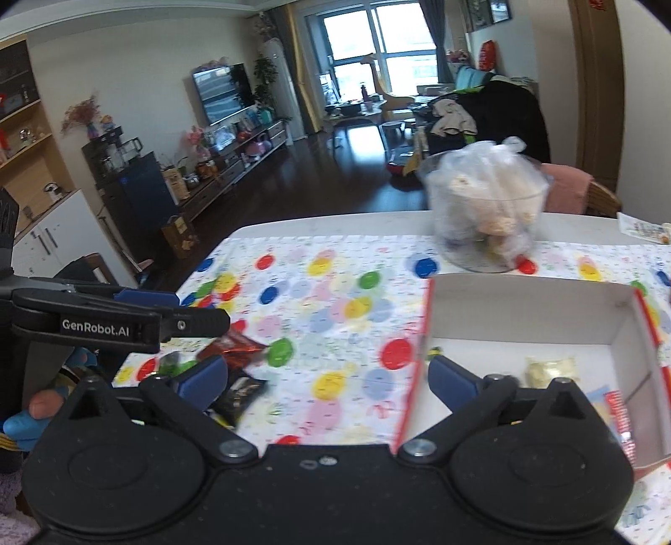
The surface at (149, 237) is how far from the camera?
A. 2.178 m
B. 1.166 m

A

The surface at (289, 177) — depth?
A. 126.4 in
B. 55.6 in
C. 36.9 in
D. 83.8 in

A

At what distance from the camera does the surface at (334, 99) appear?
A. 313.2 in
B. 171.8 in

B

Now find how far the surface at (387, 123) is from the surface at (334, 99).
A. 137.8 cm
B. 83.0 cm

A

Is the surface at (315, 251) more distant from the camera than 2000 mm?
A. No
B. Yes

A

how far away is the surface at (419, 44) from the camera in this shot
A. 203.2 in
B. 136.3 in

B

